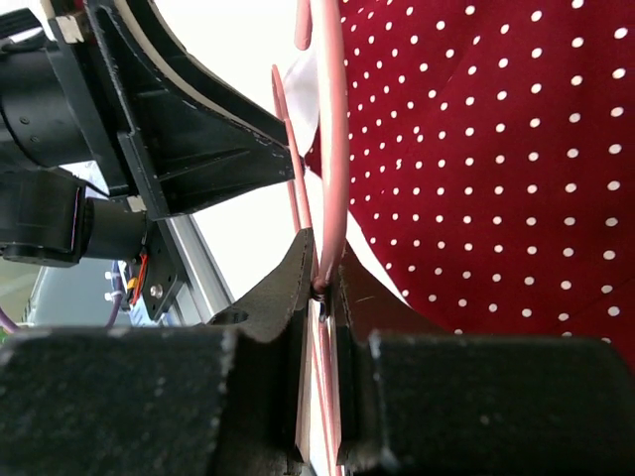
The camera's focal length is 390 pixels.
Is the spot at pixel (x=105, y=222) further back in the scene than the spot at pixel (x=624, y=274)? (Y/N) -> Y
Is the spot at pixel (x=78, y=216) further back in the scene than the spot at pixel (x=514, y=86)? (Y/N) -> Y
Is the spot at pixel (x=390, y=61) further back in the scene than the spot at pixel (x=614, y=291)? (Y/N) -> Y
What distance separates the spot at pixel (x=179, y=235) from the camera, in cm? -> 39.2 cm
